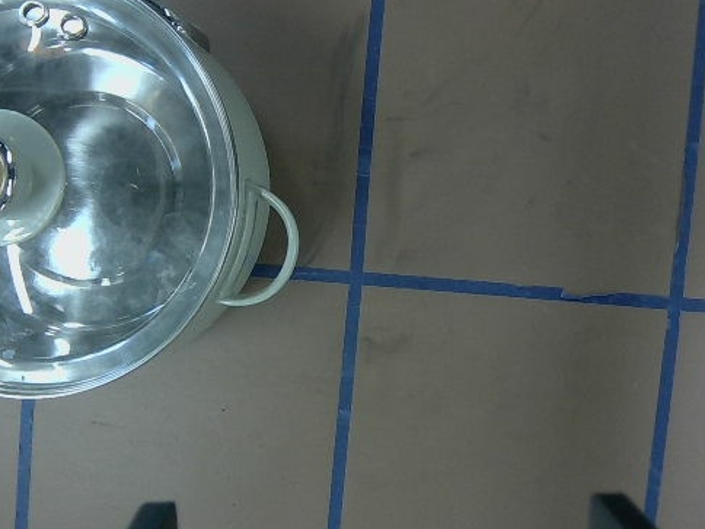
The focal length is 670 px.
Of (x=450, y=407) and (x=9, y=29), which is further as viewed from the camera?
(x=450, y=407)

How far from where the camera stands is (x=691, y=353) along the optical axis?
0.511m

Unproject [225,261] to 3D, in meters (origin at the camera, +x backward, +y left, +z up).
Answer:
(-0.374, 0.071, 0.002)

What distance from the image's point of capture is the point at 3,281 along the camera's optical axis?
1.361 feet

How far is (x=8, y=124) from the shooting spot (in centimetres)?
32.7

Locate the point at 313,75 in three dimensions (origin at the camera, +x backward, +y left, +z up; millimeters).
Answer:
(-497, 29, 140)

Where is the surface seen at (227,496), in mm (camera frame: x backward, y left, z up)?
(-521, 97, -180)

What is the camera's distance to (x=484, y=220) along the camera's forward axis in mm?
505

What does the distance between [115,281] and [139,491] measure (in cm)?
19.4

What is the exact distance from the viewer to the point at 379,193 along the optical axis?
1.651ft

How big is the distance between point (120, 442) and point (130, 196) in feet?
0.695

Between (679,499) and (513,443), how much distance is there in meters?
0.133

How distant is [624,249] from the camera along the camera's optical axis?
506 millimetres

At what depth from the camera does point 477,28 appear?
494mm

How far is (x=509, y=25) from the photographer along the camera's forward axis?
1.620ft

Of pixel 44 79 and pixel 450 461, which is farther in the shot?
pixel 450 461

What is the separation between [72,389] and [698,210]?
0.446 meters

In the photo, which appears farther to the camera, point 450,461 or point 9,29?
point 450,461

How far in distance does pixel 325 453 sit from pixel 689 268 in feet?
1.005

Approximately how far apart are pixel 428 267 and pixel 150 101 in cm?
23.0

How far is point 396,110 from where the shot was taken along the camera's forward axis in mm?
499
